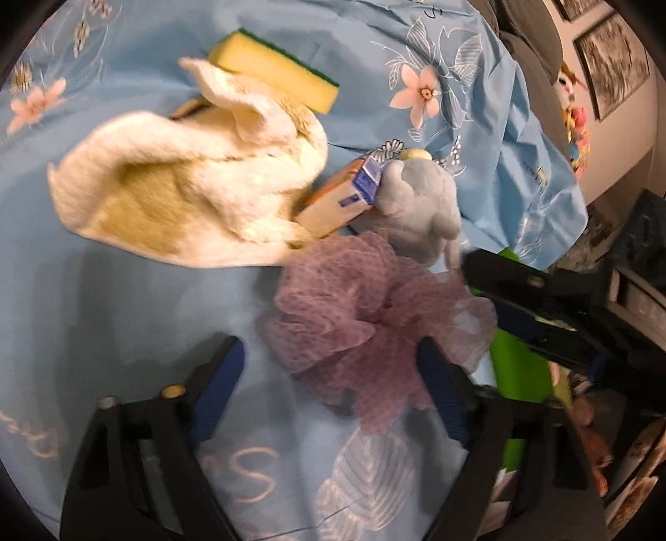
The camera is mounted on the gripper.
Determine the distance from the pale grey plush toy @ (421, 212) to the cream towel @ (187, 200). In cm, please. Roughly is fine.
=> 15 cm
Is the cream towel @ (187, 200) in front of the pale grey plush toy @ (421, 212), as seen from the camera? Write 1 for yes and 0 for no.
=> 1
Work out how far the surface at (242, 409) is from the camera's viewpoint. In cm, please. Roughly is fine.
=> 10 cm
